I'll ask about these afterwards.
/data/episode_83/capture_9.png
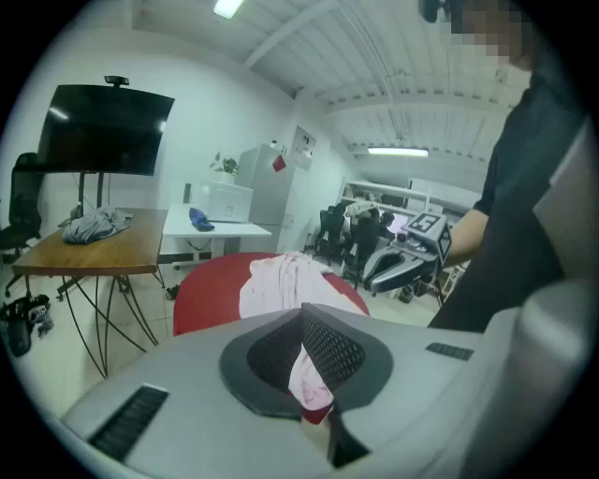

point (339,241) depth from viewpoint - 8.3 feet
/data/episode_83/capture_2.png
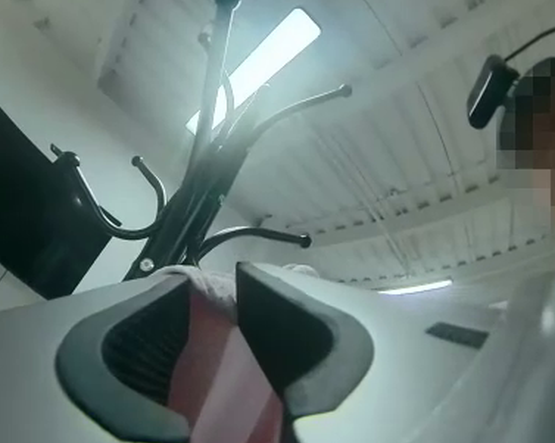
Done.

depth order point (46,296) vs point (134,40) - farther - Point (134,40)
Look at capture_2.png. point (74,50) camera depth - 3.9 feet
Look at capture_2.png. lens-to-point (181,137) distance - 6.9 feet
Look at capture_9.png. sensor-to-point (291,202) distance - 7.3 feet
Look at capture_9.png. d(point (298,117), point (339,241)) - 7.2 feet
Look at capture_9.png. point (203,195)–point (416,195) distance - 11.3 feet
